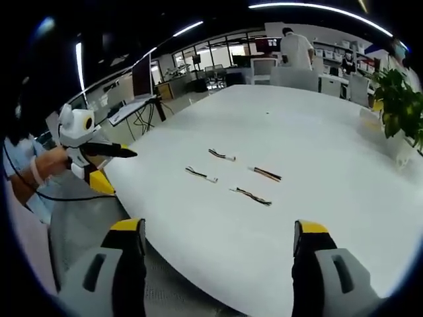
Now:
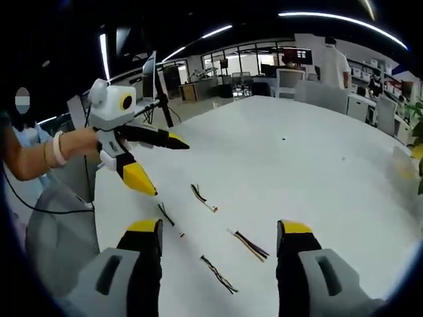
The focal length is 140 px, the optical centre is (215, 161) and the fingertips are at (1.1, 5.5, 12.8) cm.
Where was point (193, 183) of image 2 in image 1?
[209, 148]
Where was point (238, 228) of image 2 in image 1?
[255, 165]
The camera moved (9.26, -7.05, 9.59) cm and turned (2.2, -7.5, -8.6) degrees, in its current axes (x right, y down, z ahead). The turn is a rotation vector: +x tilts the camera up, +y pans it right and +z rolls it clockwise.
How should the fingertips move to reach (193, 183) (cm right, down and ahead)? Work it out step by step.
In image 1: (209, 148)
Lens distortion: small
With the camera's turn undone = (209, 148) rotated by (-2.2, 7.5, 8.6) degrees = (229, 154)
Parallax in x = 229 - 193 = 36 px
Pixels from centre = 229 - 215 = 14 px
Depth = (focal length × move right - pixels from centre × move ahead) / parallax = (140 × 9.26 - 14 × 9.59) / 36 = (1296.4 - 134.26) / 36 = 1162.14 / 36 = 32.3 cm
Right of the camera = (x - centre x) × depth / focal length = (193 - 215) × 32.3 / 140 = -5.1 cm
Down from the camera = (y - centre y) × depth / focal length = (183 - 161) × 32.3 / 140 = 5.1 cm
Offset = (right, down, depth) - fingertips = (-5.1, 5.1, 32.3) - (1.1, 5.5, 12.8) = (-6.2, -0.4, 19.5) cm
Is that point where the fingertips would close? no
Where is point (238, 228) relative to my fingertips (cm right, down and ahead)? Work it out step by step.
In image 1: (255, 165)
Lens distortion: too large to triangulate
Estimated depth ≈ 21.3 cm
Right of the camera ≈ 3.8 cm
Down from the camera ≈ 11.3 cm
Offset = (right, down, depth) - fingertips = (3.8, 11.3, 21.3) - (1.1, 5.5, 12.8) = (2.7, 5.8, 8.5) cm
Is that point where the fingertips would close? no
